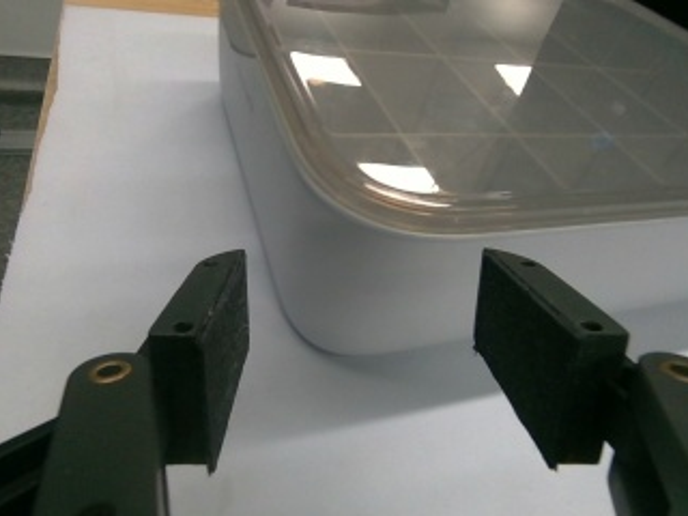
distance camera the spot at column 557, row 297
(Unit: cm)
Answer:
The spot at column 557, row 297 sits about 8.4 cm away.
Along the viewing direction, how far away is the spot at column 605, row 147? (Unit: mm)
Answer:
I'd estimate 244 mm.
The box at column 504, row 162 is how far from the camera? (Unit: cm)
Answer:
Close to 21.3 cm.
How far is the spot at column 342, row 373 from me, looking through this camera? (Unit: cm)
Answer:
I'd estimate 18.3 cm.
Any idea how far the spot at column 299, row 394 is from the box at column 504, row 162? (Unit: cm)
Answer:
Straight line: 13.4 cm.
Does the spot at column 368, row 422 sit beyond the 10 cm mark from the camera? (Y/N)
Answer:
Y
